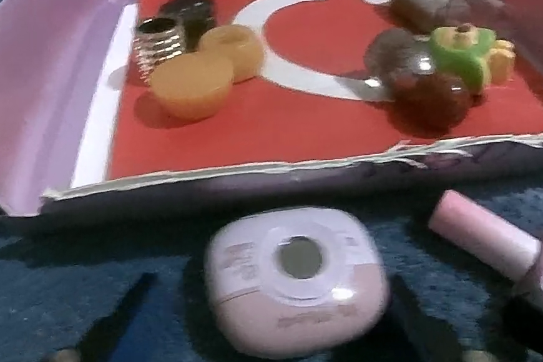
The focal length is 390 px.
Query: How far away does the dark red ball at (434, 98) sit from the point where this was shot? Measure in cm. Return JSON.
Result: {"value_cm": 15.7}
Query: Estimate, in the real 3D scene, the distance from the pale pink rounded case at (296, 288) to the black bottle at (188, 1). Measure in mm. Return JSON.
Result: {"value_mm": 186}
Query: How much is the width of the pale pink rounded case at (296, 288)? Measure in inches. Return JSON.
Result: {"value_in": 2.0}
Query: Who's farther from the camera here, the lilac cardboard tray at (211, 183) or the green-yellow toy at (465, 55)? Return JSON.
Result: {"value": "green-yellow toy"}
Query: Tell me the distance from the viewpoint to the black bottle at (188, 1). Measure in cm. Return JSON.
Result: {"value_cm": 21.1}
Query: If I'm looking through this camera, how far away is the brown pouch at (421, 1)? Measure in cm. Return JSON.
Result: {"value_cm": 22.1}
